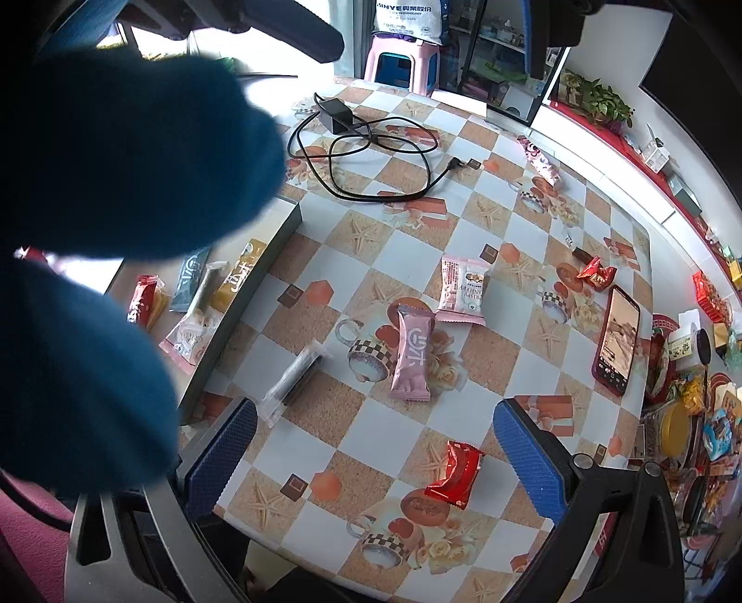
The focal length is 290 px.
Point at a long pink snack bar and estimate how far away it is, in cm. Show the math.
Position in the image: (412, 355)
Edge pixels: (410, 401), (416, 307)
Span in pixels = sqrt((416 - 410)^2 + (401 - 307)^2) = 94 px
True span ≈ 8.7 cm
Distance from the camera = focal length * true span / span in pixels = 290 * 8.7 / 94 = 26.8 cm
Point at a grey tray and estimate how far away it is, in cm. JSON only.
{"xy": [260, 283], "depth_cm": 27.1}
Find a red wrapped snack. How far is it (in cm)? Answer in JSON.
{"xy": [455, 473], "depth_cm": 20.6}
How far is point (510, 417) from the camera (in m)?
0.088
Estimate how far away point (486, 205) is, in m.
0.324
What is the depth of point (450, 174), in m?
0.339
